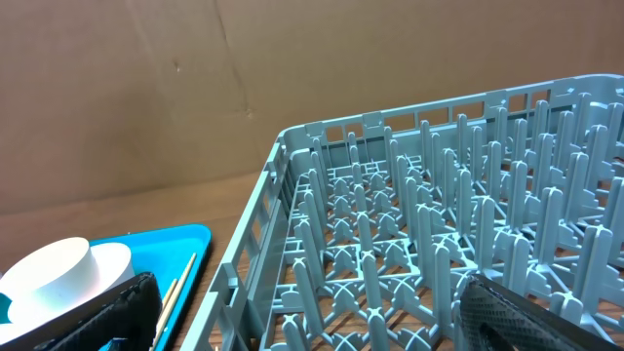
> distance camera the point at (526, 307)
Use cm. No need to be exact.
It's roughly 7 cm from the lens.
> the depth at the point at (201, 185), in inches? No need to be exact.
Estimated at 25 in.
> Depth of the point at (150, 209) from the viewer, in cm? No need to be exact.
Approximately 59 cm.
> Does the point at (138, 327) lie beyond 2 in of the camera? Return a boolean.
true
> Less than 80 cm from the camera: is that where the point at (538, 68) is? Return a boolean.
true
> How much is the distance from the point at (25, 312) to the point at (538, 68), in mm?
760 mm
